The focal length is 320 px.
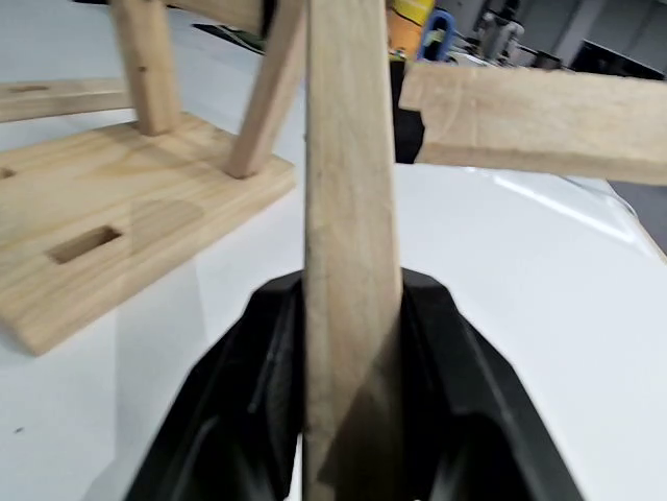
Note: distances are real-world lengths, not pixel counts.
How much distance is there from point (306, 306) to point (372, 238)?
2.2 centimetres

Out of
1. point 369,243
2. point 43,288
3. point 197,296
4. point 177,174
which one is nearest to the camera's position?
point 369,243

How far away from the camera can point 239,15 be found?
0.690 ft

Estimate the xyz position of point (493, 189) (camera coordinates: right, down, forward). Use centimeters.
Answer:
(24.4, -12.0, 49.7)

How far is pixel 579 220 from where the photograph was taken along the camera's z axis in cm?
50.5

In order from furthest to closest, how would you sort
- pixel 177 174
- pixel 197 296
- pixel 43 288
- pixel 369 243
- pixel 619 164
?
pixel 177 174, pixel 197 296, pixel 43 288, pixel 619 164, pixel 369 243

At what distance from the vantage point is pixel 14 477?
0.115m

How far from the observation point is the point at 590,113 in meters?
0.099

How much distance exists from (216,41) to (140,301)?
77.9 cm

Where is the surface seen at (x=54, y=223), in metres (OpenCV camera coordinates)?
(-0.160, -0.024, 0.178)

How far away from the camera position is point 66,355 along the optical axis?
15.1cm

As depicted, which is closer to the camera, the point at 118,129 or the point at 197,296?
the point at 197,296

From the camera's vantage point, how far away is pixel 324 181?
7.9cm

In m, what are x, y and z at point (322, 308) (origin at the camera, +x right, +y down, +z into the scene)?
(-0.003, 0.009, 0.069)

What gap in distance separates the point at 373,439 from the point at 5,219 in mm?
226

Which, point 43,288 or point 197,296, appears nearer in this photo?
point 43,288

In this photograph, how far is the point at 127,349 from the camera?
0.525ft

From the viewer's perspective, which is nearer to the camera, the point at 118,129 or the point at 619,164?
the point at 619,164

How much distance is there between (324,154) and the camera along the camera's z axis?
0.081 meters

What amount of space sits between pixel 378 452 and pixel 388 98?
87mm

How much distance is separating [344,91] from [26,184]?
0.224 metres

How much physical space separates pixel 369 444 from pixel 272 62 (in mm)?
226

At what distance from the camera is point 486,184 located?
0.510 meters
